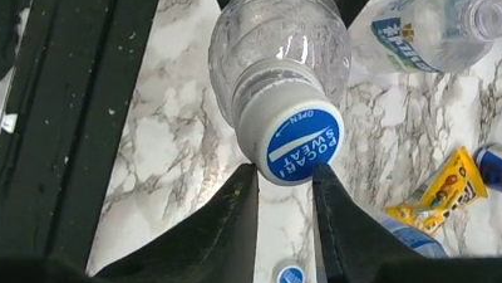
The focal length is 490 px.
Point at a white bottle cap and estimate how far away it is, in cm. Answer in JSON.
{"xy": [290, 130], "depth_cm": 14.5}
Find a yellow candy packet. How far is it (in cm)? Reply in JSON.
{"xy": [448, 190], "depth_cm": 52.1}
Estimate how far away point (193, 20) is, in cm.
46.1
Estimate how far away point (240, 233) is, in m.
0.12
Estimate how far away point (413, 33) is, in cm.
37.9
